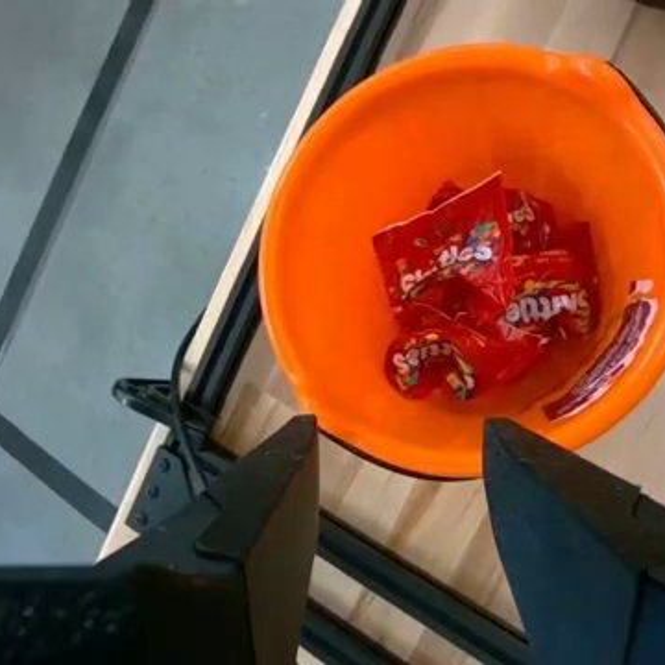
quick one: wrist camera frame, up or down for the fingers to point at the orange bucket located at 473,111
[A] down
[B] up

[B] up

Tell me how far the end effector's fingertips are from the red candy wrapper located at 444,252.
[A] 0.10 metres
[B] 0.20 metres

[B] 0.20 metres

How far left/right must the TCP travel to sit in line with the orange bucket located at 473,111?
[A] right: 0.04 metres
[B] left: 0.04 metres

[A] right: 0.04 metres

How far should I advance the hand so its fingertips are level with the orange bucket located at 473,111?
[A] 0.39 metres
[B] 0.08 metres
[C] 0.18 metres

[C] 0.18 metres

